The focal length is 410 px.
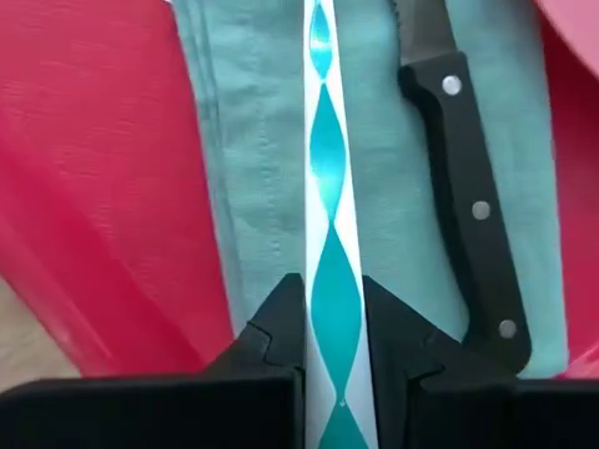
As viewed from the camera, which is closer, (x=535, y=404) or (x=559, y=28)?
(x=535, y=404)

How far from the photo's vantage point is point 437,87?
126 mm

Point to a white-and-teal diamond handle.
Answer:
[322,187]

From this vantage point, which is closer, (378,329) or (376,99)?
(378,329)

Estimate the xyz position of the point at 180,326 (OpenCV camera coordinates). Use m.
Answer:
(-0.039, 0.033, 0.132)

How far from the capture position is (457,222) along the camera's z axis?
127mm

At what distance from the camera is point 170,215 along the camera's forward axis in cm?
12.9

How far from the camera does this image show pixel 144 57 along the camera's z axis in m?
0.124

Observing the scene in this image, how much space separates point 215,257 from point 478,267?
0.084 m

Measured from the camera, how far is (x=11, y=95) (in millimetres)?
119

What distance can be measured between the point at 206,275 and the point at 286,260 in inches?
1.17

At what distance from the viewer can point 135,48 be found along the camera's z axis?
12.4cm

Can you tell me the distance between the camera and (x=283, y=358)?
63mm

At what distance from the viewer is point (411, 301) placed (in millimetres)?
133

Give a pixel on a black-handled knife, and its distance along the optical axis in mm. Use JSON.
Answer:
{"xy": [468, 206], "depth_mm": 127}

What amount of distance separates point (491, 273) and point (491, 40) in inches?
3.09

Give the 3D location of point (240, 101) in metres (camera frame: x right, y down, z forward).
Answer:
(-0.018, -0.037, 0.121)

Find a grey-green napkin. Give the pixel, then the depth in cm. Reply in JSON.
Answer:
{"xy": [256, 150], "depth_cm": 12.1}

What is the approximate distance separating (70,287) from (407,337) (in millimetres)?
94

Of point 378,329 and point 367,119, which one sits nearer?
point 378,329
